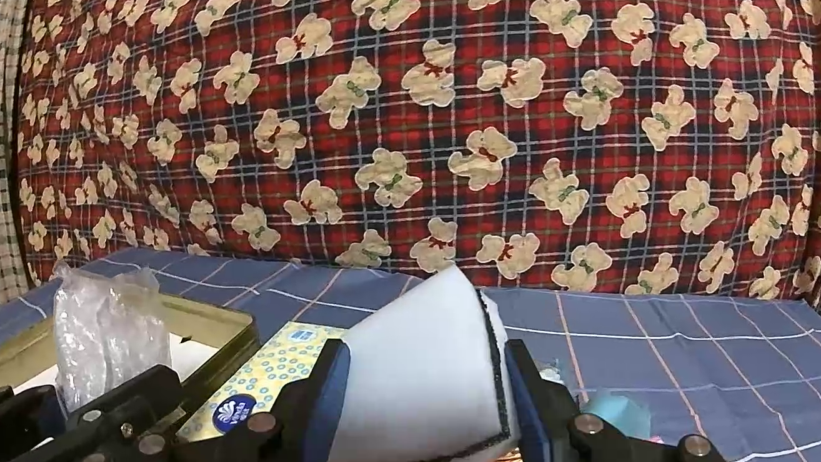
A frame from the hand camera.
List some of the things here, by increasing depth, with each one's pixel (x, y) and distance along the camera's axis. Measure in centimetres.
- teal plastic object: [631, 418]; 15.5 cm
- yellow tissue pack: [291, 354]; 21.3 cm

